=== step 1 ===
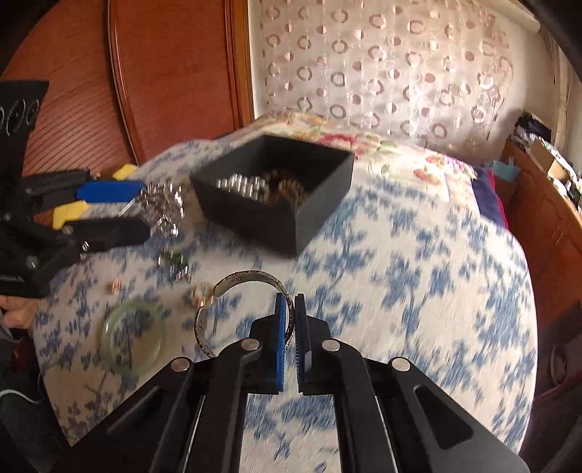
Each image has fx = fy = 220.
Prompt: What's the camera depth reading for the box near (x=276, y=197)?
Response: 24 cm.

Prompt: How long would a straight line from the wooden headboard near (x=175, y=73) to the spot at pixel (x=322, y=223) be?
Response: 107 cm.

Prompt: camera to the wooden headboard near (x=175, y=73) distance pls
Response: 70 cm.

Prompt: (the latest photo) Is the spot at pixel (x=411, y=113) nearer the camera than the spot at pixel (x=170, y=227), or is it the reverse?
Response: The spot at pixel (x=170, y=227).

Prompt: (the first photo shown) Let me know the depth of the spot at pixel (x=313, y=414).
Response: 11 cm.

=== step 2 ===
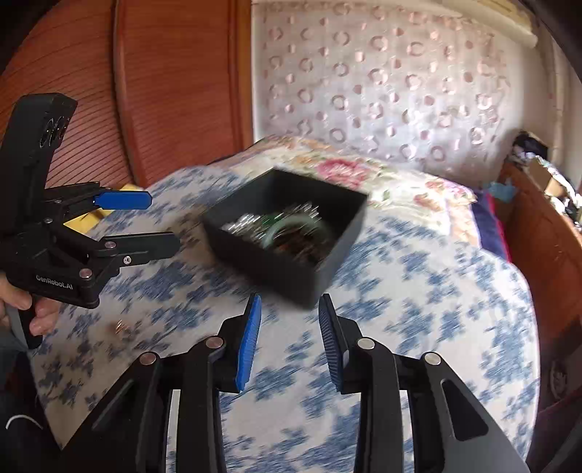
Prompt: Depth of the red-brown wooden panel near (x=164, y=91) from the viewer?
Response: 69 cm.

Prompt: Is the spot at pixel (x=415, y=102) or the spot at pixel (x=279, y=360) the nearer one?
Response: The spot at pixel (x=279, y=360).

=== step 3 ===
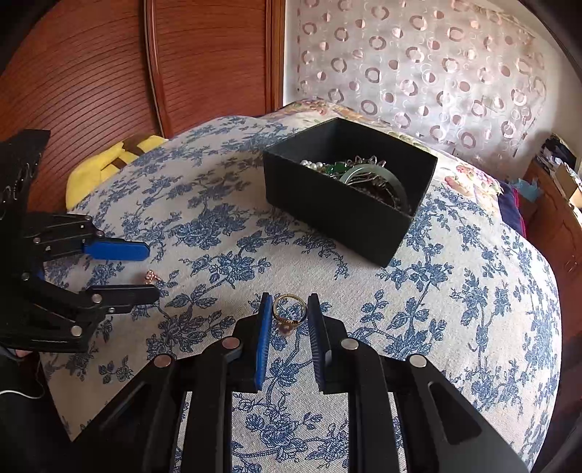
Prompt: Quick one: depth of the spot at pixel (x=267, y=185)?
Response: 20 cm.

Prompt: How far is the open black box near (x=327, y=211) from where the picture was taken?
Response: 17 cm.

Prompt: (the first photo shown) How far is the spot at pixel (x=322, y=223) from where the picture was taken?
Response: 22 cm.

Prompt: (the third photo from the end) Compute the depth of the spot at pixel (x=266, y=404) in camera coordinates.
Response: 12 cm.

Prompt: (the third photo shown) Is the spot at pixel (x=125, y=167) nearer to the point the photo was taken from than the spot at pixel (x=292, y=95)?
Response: Yes.

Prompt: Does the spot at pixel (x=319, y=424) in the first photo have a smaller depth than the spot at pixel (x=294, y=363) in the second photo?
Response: Yes.

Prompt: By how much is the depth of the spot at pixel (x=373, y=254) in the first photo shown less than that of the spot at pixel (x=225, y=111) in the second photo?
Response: 89 cm.

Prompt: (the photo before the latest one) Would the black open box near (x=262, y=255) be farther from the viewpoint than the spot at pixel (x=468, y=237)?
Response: No.

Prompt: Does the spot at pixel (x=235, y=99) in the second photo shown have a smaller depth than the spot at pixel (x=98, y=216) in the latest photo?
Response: No.

